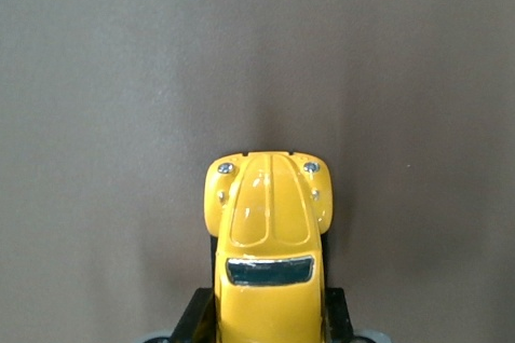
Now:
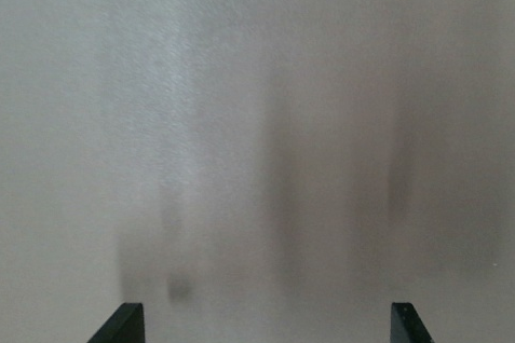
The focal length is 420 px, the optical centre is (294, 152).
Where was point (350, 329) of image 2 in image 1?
out of view
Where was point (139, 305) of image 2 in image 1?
on the gripper
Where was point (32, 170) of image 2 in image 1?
out of view
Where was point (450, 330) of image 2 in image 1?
out of view
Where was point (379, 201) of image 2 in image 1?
out of view
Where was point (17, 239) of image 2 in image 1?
out of view
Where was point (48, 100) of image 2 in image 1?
out of view
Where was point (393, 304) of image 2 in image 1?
on the gripper
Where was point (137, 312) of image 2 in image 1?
on the gripper
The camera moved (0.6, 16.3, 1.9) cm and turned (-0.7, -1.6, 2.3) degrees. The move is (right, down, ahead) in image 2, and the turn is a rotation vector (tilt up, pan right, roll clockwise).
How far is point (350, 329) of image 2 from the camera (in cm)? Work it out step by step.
Same point in image 1: out of view, so can't triangulate
Depth by eye: about 18.0 cm
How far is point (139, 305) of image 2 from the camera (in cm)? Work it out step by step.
Same point in image 1: it moves with the camera, so can't triangulate
Depth by eye: about 14.7 cm
